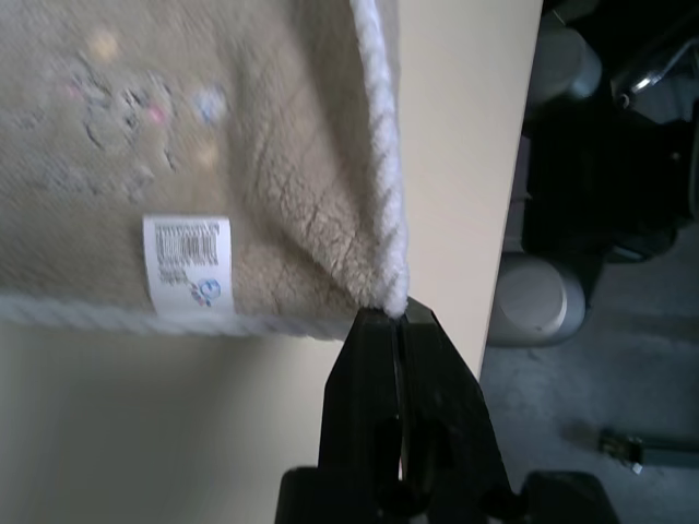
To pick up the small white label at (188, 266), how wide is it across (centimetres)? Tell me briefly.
Approximately 3.0 cm.
